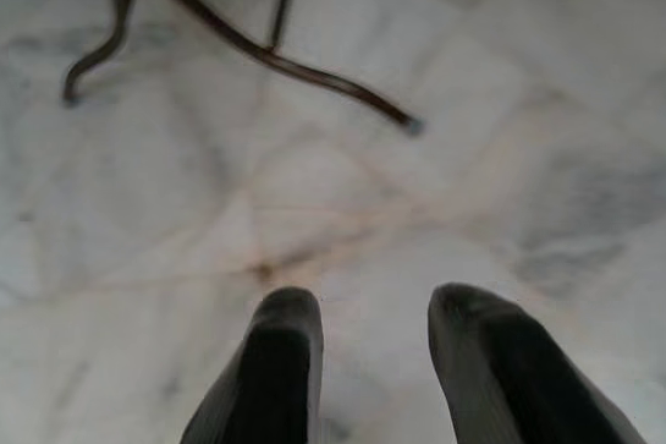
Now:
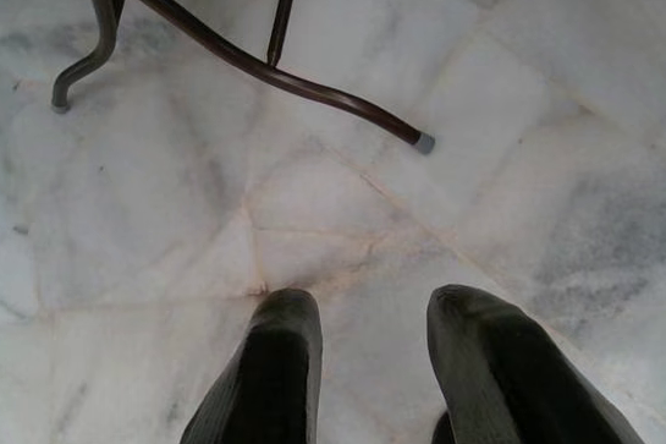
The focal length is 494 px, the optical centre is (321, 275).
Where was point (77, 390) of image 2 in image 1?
[78, 368]
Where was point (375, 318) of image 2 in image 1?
[370, 287]
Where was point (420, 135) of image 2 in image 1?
[411, 119]
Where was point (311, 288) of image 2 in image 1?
[308, 263]
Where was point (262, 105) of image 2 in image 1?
[262, 97]
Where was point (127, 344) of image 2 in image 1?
[129, 321]
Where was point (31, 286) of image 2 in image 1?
[34, 270]
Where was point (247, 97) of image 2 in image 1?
[247, 90]
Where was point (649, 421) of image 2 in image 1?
[630, 374]
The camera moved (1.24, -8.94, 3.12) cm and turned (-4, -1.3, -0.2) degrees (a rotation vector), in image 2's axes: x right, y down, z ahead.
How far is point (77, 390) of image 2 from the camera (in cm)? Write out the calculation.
In image 1: (78, 368)
Lens distortion: small
With the camera's turn undone = (78, 368) rotated by (4, 1.3, 0.2) degrees = (94, 331)
Parallax in y = 331 - 390 = -59 px
Pixels from centre = 331 - 275 = 56 px
Depth = (focal length * move down - pixels from centre * move ahead) / parallax = (494 * (-8.94) - 56 * 3.12) / (-59) = (-4416.36 - 174.72) / (-59) = -4591.08 / (-59) = 77.8 cm
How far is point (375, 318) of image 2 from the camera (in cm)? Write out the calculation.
In image 1: (370, 287)
Lens distortion: small
With the camera's turn undone = (370, 287) rotated by (4, 1.3, 0.2) degrees = (381, 253)
Parallax in y = 253 - 318 = -65 px
Pixels from centre = 253 - 275 = -22 px
Depth = (focal length * move down - pixels from centre * move ahead) / parallax = (494 * (-8.94) - (-22) * 3.12) / (-65) = (-4416.36 - (-68.64)) / (-65) = -4347.72 / (-65) = 66.9 cm
